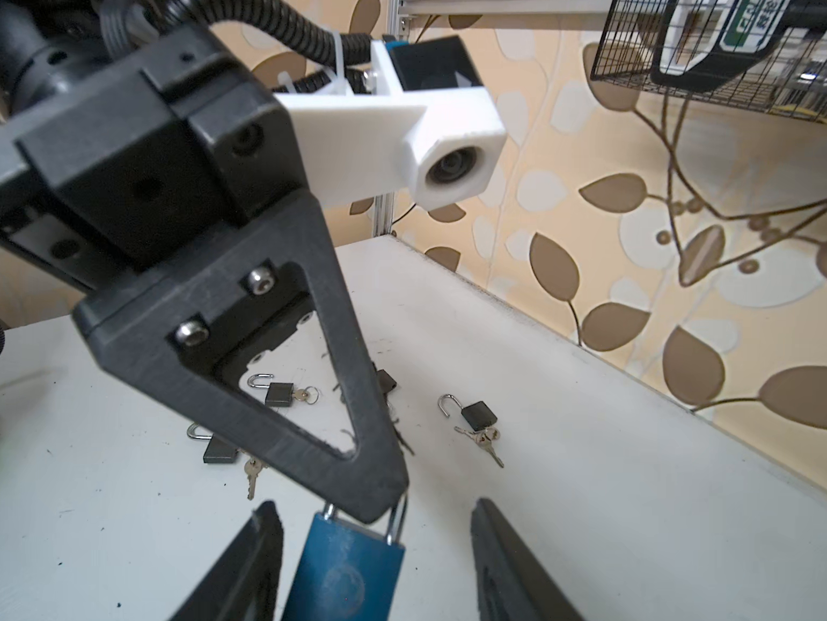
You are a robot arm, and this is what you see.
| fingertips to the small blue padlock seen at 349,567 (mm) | 12 |
